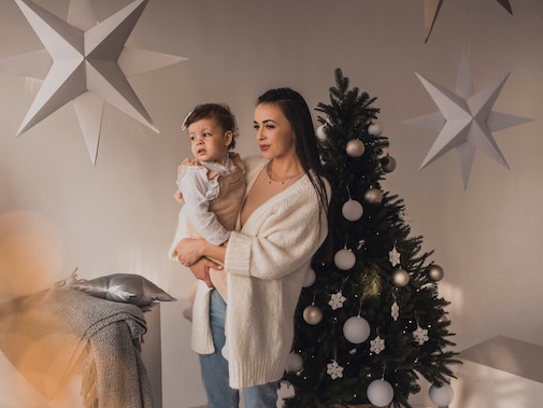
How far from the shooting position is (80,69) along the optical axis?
1681 millimetres

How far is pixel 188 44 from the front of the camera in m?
3.02

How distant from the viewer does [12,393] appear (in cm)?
215

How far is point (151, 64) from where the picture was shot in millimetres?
1824

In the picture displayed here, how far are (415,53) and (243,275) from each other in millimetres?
2134

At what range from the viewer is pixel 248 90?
315cm

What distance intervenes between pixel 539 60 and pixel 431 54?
61 centimetres

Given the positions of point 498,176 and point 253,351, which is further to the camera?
point 498,176

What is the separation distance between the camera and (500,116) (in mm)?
2432

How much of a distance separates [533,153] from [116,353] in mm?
2649

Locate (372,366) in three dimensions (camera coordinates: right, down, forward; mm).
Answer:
(380, 611, 2201)

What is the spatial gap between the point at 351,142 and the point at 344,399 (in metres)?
0.93

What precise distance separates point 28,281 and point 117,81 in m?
1.61

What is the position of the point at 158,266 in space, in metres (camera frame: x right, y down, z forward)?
(-0.62, 0.34, 3.17)

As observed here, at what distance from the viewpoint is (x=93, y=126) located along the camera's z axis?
182 cm

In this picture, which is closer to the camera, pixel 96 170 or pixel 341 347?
pixel 341 347

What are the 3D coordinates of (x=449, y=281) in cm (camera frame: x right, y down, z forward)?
(110, 48, 362)

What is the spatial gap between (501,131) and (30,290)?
2.79 m

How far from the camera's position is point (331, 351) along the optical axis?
7.08ft

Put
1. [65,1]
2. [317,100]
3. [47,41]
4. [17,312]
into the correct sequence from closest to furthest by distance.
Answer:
[47,41] → [17,312] → [65,1] → [317,100]

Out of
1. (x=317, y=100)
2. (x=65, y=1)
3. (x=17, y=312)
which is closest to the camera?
(x=17, y=312)

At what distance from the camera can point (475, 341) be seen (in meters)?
3.61
